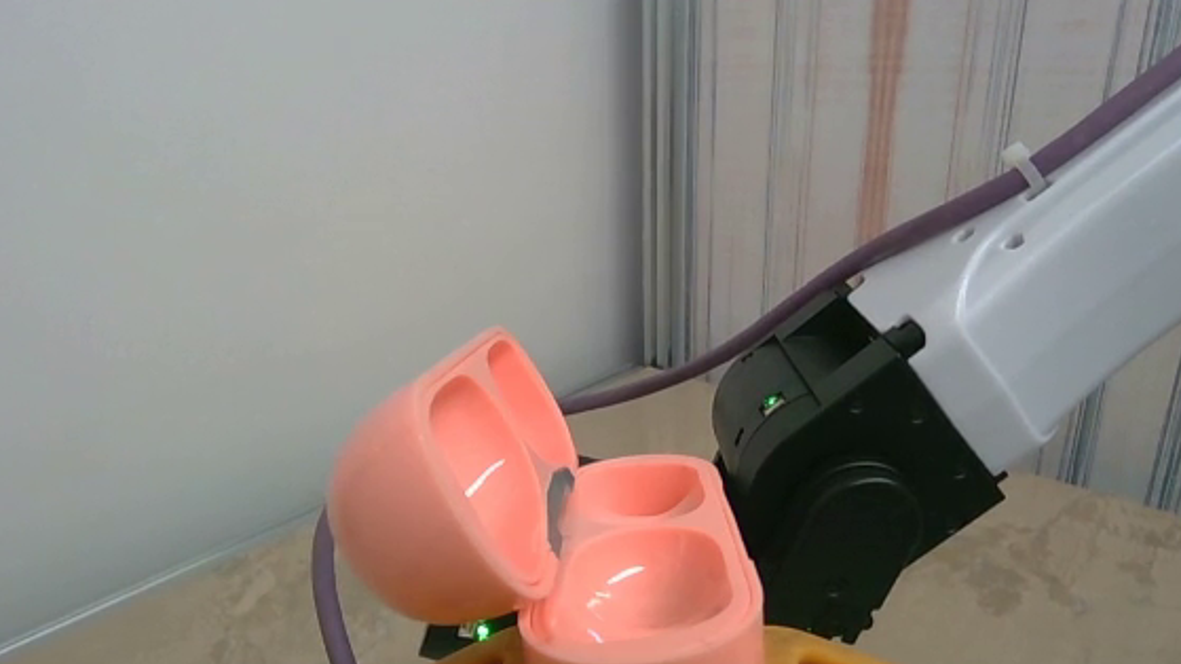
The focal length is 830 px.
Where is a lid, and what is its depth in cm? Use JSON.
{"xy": [436, 502], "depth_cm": 6.4}
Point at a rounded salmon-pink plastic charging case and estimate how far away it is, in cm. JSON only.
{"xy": [639, 618], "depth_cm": 7.3}
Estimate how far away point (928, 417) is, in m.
0.222
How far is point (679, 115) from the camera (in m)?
0.929
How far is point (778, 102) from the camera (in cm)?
85.6
